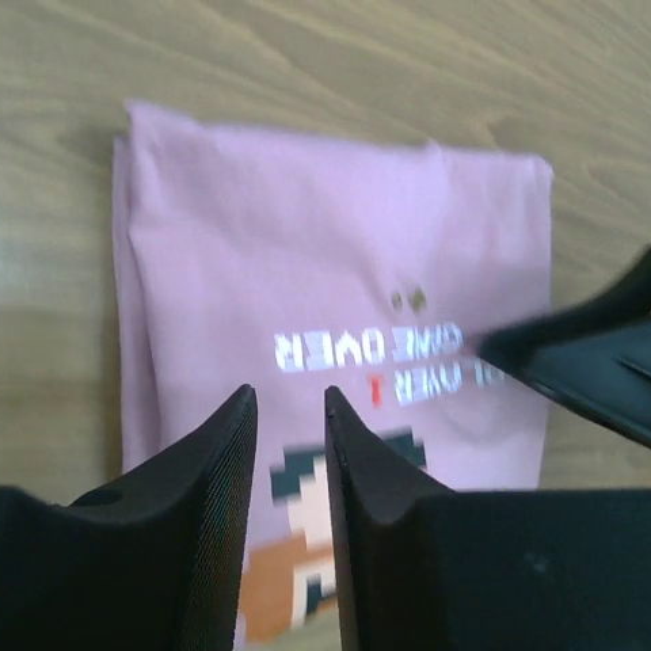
TCP to the pink cloth at (293, 265) along tool axis (cm): 9
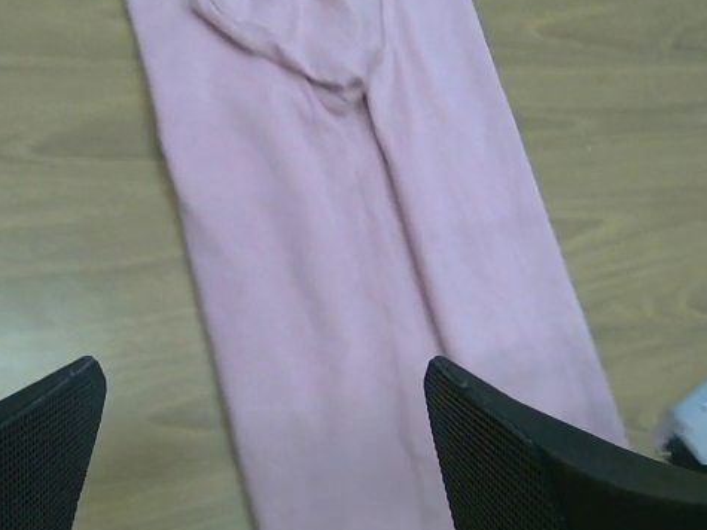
TCP to the pink cloth at (368, 234) along tool axis (cm): 16
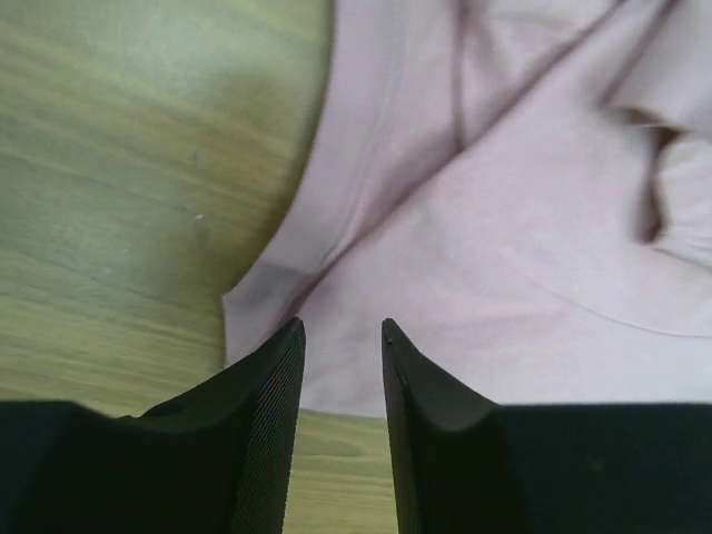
TCP to the pink cloth at (471, 208) along tool axis (cm): 5
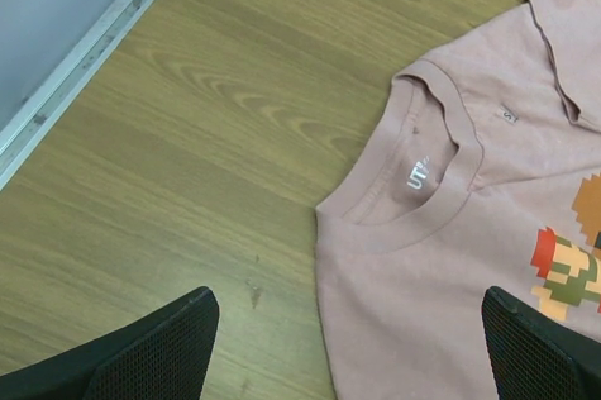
TCP to the dusty-pink t-shirt at (534, 162) along tool axis (cm): 22
